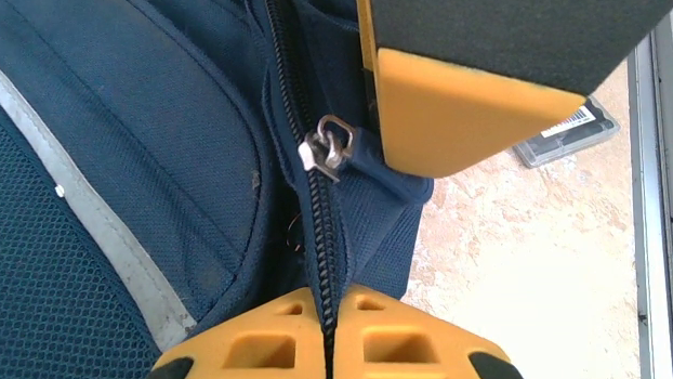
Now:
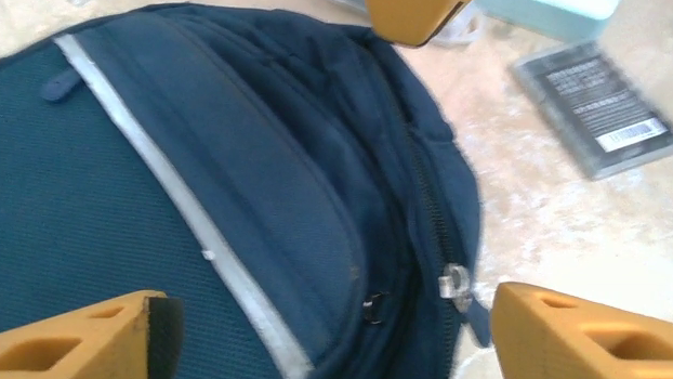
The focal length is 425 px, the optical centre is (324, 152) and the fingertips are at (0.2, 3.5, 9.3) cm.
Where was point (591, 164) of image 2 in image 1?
[528, 150]
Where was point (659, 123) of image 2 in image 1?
[592, 110]
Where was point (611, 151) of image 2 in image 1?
[548, 136]
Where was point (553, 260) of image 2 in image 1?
[491, 252]
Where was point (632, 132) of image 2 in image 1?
[567, 118]
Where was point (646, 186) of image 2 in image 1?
[580, 173]
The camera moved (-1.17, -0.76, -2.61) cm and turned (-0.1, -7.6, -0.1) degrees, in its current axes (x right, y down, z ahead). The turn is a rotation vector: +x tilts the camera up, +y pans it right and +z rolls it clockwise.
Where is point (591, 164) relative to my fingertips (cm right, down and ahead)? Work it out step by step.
In image 1: (528, 150)
Lens distortion: small
With the camera's turn undone = (528, 150) rotated by (0.1, 7.6, 0.1) degrees = (603, 150)
Parallax in y = 150 - 164 = -14 px
Pixels from centre = 150 - 152 = -2 px
Depth = (focal length × move down - pixels from centre × move ahead) / parallax = (425 × (-0.76) - (-2) × (-2.61)) / (-14) = (-323 - 5.22) / (-14) = -328.22 / (-14) = 23.4 cm
Right of the camera ≈ 14.9 cm
Down from the camera ≈ 0.6 cm
From the fingertips = (right, down, depth) - fingertips = (14.9, 0.6, 23.4) - (0.2, 3.5, 9.3) = (14.7, -2.9, 14.1) cm
If I closed now, would that point be between the fingertips? no
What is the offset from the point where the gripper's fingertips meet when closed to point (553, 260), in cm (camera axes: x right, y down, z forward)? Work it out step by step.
In image 1: (491, 252)
Lens distortion: small
With the camera's turn undone = (491, 252) rotated by (0.1, 7.6, 0.1) degrees = (560, 258)
Parallax in x = 560 - 553 = 7 px, too small to triangulate
Depth ≈ 21.5 cm
Right of the camera = (x - centre x) × depth / focal length = (553 - 324) × 21.5 / 425 = 11.6 cm
Down from the camera = (y - centre y) × depth / focal length = (260 - 152) × 21.5 / 425 = 5.5 cm
From the fingertips = (right, down, depth) - fingertips = (11.6, 5.5, 21.5) - (0.2, 3.5, 9.3) = (11.4, 2.0, 12.2) cm
If I closed now, would that point be between the fingertips? no
